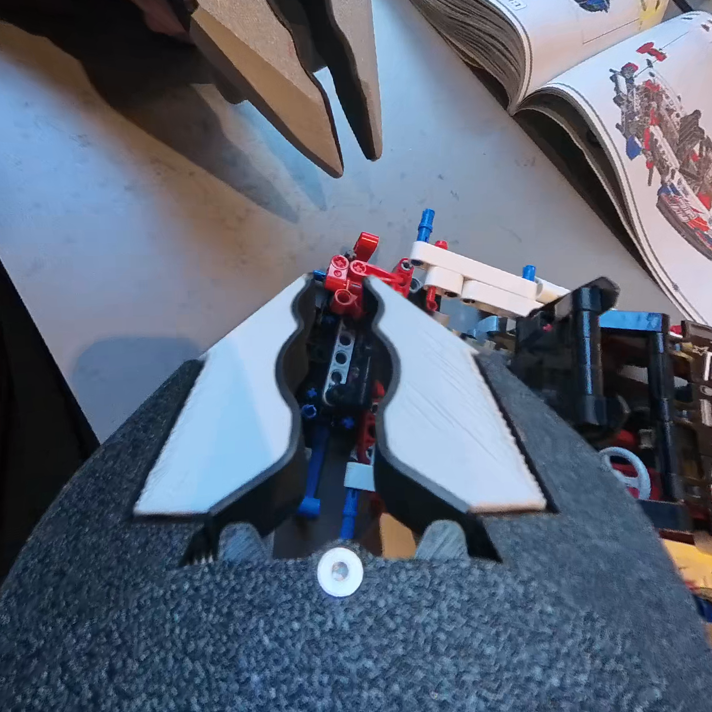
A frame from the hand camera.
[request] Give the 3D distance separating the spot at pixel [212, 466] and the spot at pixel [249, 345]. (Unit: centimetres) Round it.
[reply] 4 cm
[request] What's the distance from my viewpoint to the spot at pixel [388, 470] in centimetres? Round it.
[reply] 7 cm
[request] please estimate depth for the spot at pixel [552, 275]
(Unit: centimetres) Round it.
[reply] 23 cm
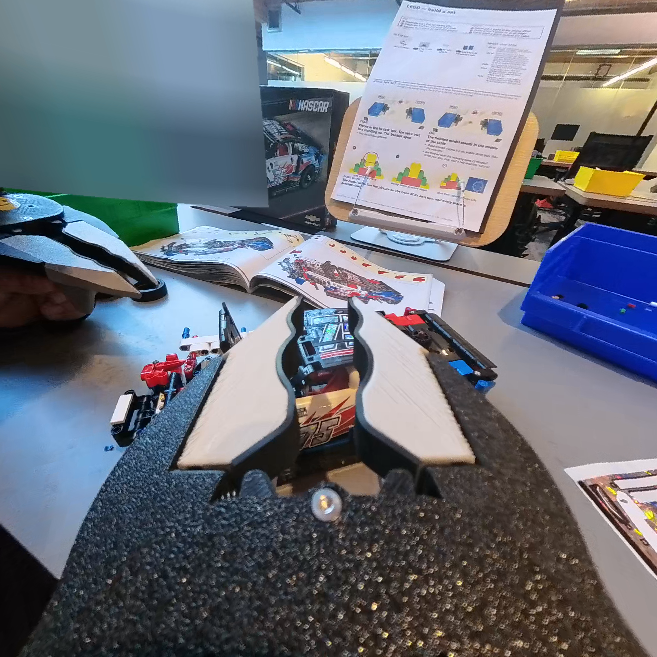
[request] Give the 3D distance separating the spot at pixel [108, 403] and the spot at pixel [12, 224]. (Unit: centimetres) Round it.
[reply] 16 cm
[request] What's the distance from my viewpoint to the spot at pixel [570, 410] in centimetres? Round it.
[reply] 27 cm
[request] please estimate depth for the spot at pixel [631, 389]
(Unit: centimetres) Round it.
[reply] 30 cm
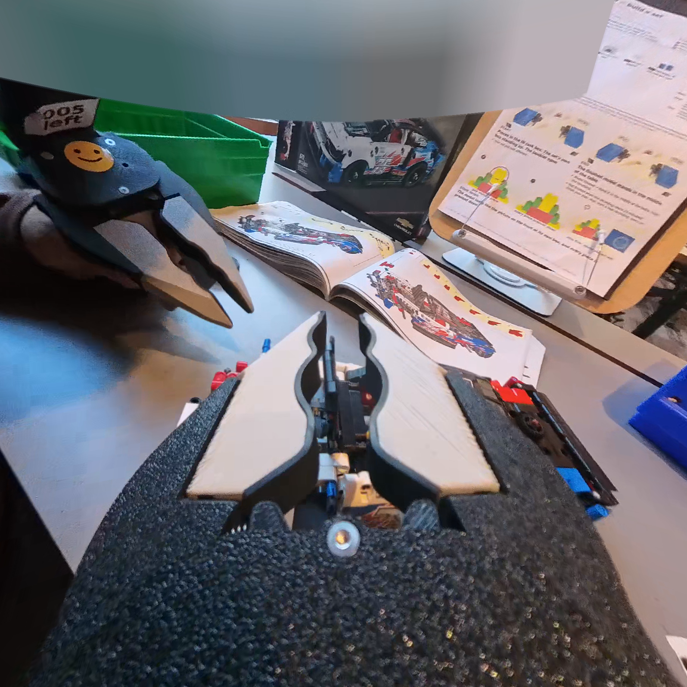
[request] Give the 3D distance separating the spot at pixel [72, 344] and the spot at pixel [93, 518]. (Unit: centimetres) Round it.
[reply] 14 cm
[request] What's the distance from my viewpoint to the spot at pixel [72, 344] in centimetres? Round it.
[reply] 24 cm
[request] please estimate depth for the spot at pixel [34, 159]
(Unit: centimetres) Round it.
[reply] 19 cm
